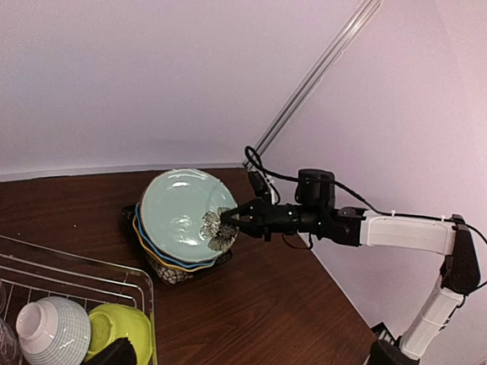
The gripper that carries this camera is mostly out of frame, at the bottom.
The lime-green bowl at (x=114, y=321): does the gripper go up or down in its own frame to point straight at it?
down
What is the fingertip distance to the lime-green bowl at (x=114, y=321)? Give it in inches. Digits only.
11.0
